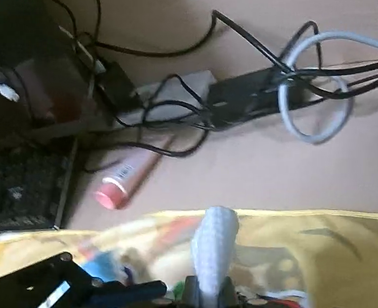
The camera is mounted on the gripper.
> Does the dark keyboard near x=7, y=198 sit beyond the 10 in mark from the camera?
Yes
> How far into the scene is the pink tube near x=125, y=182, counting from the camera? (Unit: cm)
It's roughly 41 cm from the lens.
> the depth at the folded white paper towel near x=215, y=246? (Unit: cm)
Maybe 14 cm.
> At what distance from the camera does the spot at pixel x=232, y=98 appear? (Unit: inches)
About 16 in.
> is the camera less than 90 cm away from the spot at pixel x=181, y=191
Yes
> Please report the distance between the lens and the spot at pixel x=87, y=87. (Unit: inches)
I'd estimate 14 in.
